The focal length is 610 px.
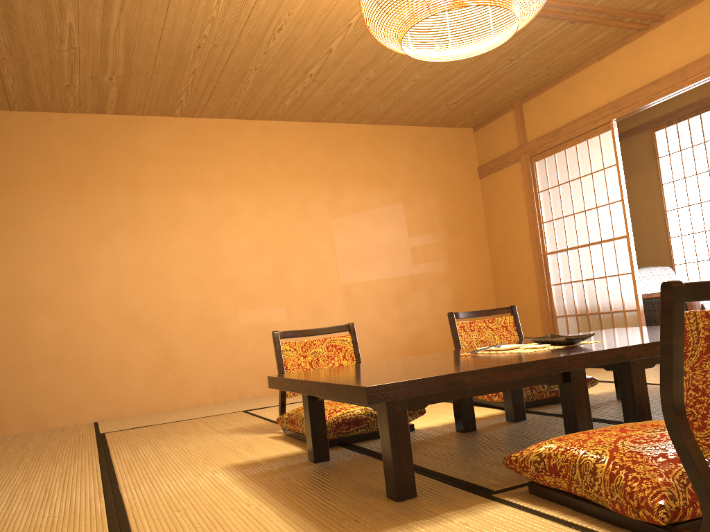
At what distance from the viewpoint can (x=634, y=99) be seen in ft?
15.4

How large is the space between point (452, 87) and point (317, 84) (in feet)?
4.00

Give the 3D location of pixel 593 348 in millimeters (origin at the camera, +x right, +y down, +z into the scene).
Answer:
(838, 245, 2158)

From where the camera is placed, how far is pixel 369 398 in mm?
1682

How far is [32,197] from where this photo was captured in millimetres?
4825

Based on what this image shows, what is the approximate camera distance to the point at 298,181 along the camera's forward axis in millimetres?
5741

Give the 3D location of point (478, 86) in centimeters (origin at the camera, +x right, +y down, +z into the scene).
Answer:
(109, -169, 541)

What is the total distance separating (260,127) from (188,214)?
106 centimetres

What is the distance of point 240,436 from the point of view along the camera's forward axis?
3309 millimetres

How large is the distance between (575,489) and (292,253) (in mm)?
4326

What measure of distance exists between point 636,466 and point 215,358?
4.27m

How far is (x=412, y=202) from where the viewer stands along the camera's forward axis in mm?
6215

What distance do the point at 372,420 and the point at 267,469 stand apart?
1.88 ft

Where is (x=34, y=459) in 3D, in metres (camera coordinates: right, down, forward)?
(-1.73, 0.98, 3.32)

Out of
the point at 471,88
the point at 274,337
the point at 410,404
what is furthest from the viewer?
the point at 471,88

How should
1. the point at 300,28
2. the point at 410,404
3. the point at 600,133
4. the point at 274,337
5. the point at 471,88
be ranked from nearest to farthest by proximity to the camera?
the point at 410,404 → the point at 274,337 → the point at 300,28 → the point at 600,133 → the point at 471,88

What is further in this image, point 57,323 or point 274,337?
point 57,323

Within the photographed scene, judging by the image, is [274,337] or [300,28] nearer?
[274,337]

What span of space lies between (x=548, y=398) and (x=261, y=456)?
1.55 metres

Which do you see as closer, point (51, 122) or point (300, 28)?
point (300, 28)

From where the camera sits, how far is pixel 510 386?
6.67ft

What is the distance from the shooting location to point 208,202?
5.38 m

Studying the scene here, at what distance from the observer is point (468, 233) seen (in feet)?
21.1
